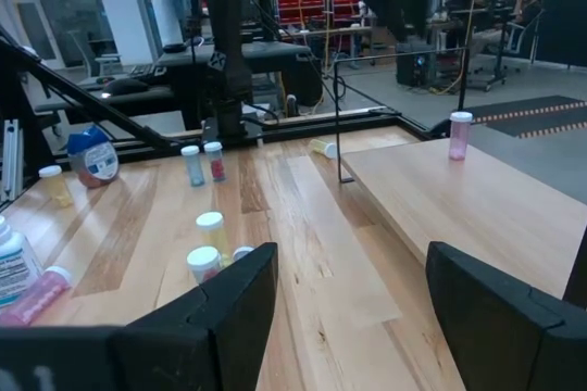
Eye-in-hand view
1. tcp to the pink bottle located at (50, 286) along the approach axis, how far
Moving straight along its axis, the tool tip reaches the level of the pink bottle located at (50, 286) after 201 mm.
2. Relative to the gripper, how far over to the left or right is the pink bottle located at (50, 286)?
The lateral shift required before the jaws line up with the pink bottle located at (50, 286) is 287 mm left.
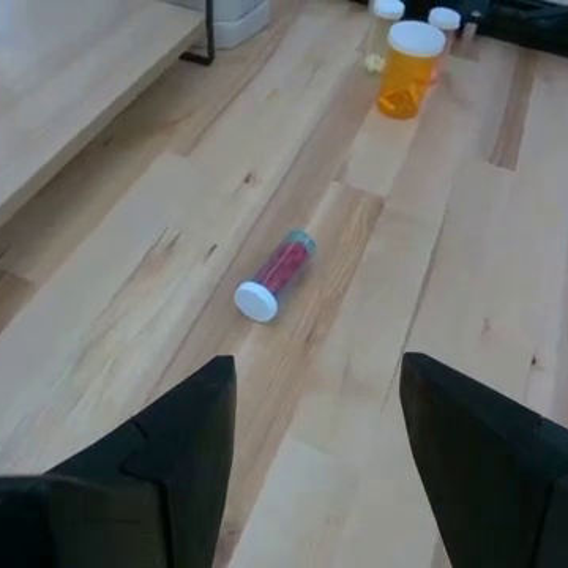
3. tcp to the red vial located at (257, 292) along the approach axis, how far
Moving straight along its axis, the tool tip reaches the level of the red vial located at (257, 292) after 183 mm.
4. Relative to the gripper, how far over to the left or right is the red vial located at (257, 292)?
The lateral shift required before the jaws line up with the red vial located at (257, 292) is 19 mm left.
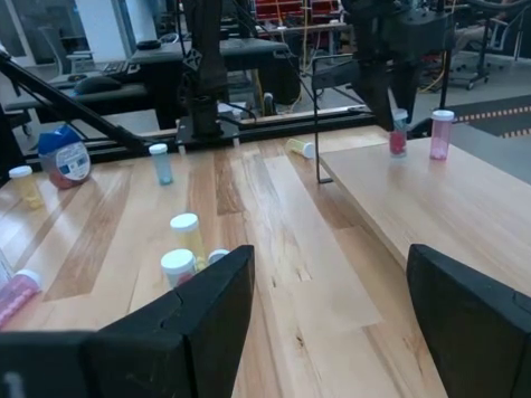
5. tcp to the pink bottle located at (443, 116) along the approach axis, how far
Moving straight along its axis, the tool tip reaches the level of the pink bottle located at (443, 116) after 371 mm.
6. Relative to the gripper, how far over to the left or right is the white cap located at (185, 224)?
The lateral shift required before the jaws line up with the white cap located at (185, 224) is 122 mm left.
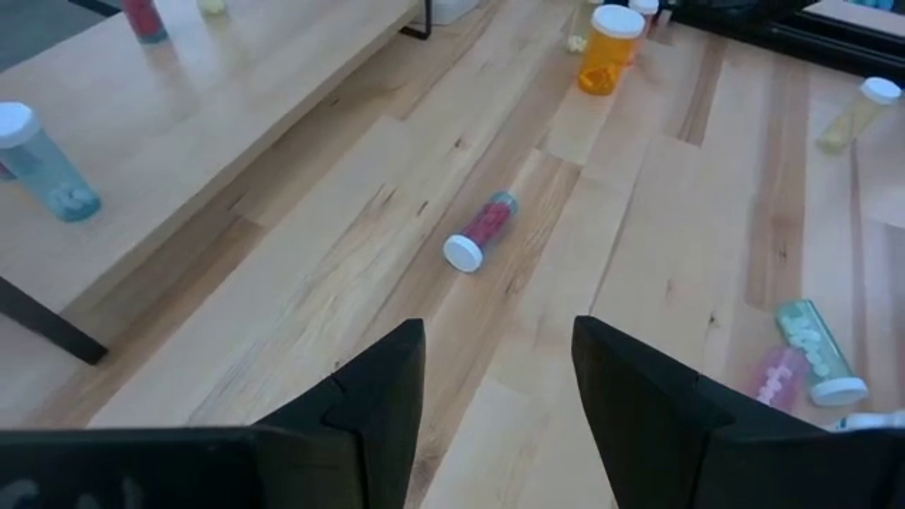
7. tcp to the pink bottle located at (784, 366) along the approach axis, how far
Moving straight along its axis, the tool tip reaches the level of the pink bottle located at (784, 366) after 143 mm.
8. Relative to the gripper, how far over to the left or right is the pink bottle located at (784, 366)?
The lateral shift required before the jaws line up with the pink bottle located at (784, 366) is 190 mm right.
